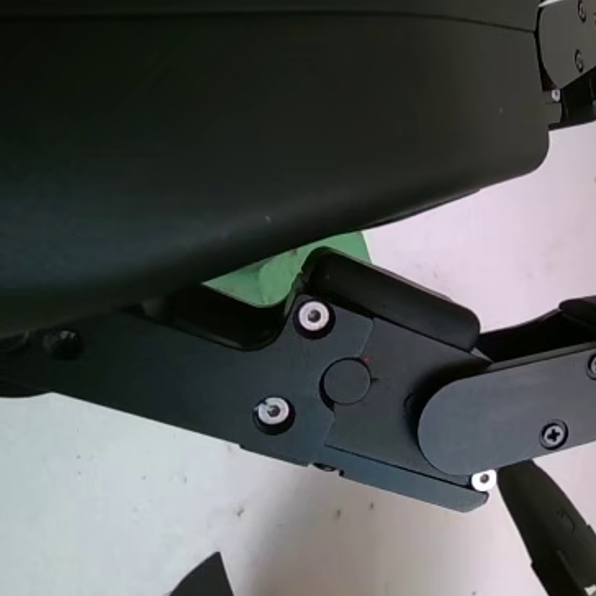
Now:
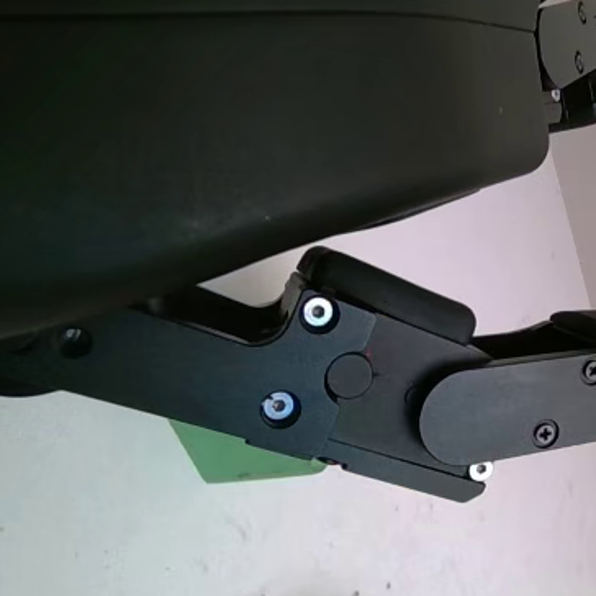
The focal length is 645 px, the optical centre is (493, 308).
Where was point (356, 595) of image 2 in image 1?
[337, 514]
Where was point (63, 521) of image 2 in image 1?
[31, 423]
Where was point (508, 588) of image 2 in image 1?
[488, 514]
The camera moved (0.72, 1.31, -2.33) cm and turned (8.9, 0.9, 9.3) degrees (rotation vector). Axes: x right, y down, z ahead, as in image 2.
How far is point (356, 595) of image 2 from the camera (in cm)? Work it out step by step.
Match in image 1: (337, 514)
Lens distortion: small
With the camera's turn undone = (337, 514) rotated by (-8.9, -0.9, -9.3) degrees = (362, 658)
Shift in y = 658 - 595 = 63 px
Pixels from centre = 658 - 308 = 350 px
Depth = (focal length * move down - pixels from centre * move ahead) / shift = (645 * 1.31 - 350 * (-2.33)) / 63 = (844.95 - (-815.5)) / 63 = 1660.45 / 63 = 26.4 cm
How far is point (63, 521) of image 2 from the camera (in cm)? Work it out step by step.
Match in image 1: (31, 423)
Lens distortion: too large to triangulate
Depth ≈ 17.0 cm
